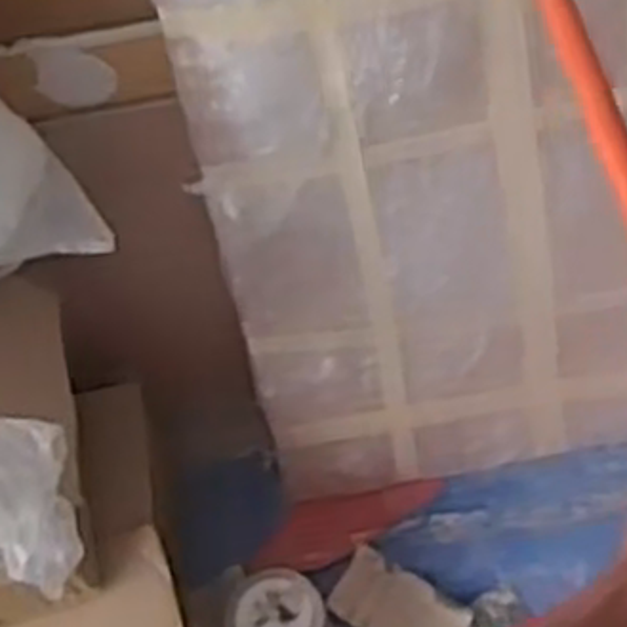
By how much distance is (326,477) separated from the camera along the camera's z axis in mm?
1580

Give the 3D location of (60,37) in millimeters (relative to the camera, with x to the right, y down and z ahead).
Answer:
(-242, -266, 1272)

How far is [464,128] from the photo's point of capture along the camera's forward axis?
126.3 centimetres

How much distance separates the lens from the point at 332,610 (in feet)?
5.033

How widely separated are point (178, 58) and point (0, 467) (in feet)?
1.309

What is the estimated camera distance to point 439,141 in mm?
1273

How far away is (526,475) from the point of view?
1.604 meters

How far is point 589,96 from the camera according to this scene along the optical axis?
0.699 meters

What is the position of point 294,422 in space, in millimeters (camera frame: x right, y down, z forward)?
(-20, 125, 1531)

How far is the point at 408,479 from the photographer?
1.590 meters

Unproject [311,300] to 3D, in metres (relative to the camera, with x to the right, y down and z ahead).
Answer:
(-0.001, -0.015, 1.406)

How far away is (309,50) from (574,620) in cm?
75.7

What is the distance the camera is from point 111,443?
1.437 m

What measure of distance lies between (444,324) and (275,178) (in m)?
0.283

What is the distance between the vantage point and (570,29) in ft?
2.348

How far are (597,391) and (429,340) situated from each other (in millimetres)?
220
